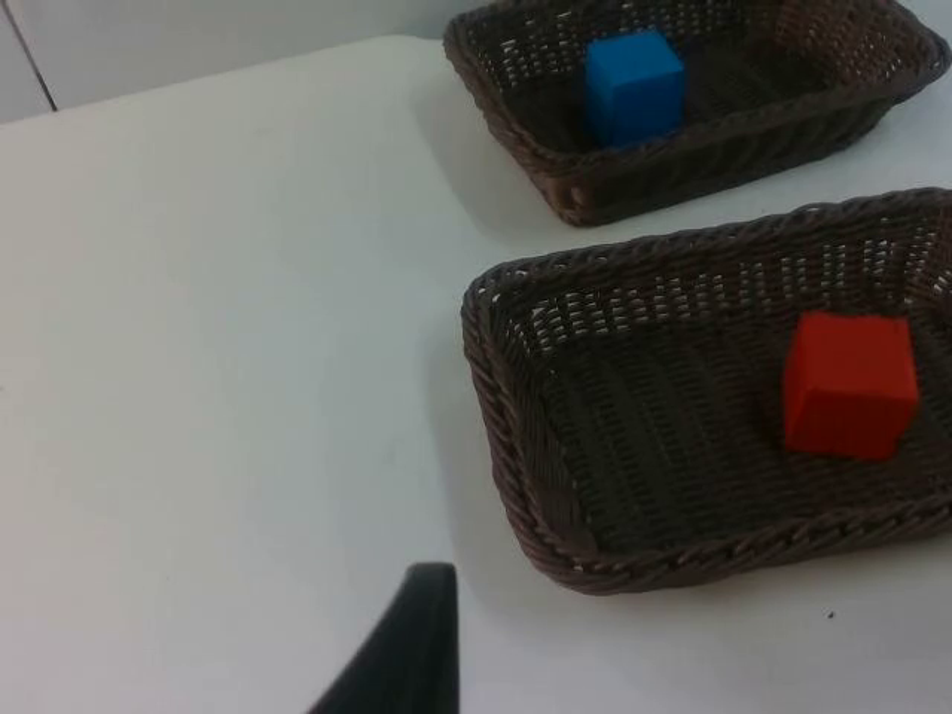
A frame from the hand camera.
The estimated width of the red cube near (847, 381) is 0.06 m.
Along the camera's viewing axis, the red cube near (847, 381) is 0.42 m out.
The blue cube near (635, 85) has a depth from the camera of 0.57 m.
